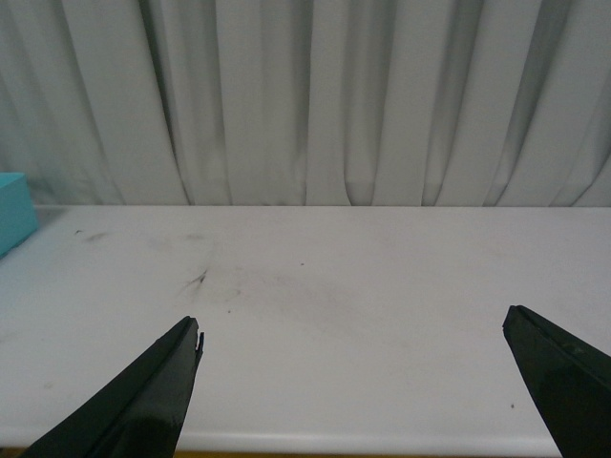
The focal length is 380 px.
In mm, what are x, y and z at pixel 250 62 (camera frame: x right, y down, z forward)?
(-81, -251, 554)

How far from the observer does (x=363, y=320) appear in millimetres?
467

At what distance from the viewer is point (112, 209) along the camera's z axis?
72.0 cm

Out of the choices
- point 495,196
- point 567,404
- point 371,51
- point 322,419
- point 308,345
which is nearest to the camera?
point 567,404

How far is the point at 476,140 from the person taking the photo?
615mm

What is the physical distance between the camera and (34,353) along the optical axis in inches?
16.85

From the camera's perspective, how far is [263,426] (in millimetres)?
349

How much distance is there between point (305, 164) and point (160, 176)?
0.823 feet

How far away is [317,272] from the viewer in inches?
21.71

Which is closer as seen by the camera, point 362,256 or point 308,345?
point 308,345

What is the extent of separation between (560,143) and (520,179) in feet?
0.261

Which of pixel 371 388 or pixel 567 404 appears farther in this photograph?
pixel 371 388

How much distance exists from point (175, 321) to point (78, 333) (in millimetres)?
113

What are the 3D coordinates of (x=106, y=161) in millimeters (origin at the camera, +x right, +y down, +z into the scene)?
(-341, -123, 646)

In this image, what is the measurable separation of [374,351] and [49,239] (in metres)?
0.565

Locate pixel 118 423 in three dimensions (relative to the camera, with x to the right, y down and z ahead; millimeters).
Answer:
(-33, 33, 66)

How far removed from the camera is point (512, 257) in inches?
23.17

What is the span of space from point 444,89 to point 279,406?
0.504 meters

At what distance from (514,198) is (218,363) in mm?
575

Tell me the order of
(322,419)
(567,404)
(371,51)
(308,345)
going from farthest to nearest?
(371,51) → (308,345) → (322,419) → (567,404)

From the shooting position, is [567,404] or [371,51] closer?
[567,404]

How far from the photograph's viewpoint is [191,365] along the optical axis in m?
0.093

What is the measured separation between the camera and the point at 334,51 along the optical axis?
0.545 meters
